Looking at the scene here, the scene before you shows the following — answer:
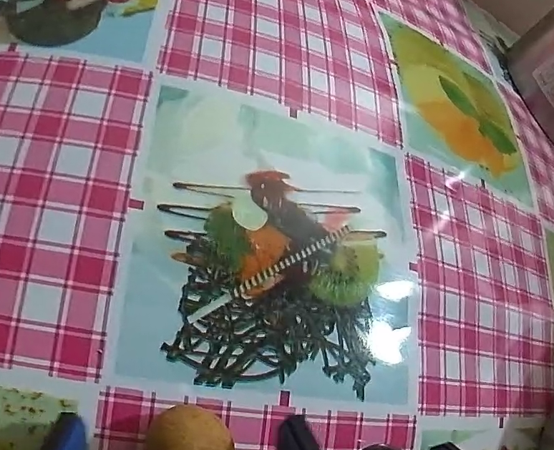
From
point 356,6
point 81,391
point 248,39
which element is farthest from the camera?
point 356,6

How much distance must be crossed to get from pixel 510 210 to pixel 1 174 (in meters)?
0.27

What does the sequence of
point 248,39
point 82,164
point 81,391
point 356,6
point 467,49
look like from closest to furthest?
point 81,391 → point 82,164 → point 248,39 → point 356,6 → point 467,49

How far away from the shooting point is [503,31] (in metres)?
0.39

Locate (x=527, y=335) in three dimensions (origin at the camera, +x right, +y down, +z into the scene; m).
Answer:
(0.144, 0.053, 0.215)

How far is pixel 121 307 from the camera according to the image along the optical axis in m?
0.13

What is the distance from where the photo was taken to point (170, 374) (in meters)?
0.13

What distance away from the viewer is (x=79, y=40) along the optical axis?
165mm

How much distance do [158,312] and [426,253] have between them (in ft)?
0.41

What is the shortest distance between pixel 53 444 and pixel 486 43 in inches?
16.65

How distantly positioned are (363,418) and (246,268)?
72 mm

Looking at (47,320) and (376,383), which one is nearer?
(47,320)

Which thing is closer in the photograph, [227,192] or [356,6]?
[227,192]

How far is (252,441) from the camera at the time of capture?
13.2cm

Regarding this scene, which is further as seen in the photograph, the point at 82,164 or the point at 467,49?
the point at 467,49

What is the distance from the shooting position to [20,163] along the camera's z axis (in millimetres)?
135

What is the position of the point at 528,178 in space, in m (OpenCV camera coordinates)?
(0.178, -0.040, 0.273)

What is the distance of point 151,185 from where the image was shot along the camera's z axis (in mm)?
152

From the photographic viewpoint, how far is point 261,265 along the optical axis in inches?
6.22

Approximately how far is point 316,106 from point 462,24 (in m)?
0.24

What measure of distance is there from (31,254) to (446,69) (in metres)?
0.28

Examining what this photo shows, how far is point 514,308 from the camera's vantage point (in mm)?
215

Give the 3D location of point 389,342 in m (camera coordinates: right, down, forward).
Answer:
(0.046, 0.045, 0.170)
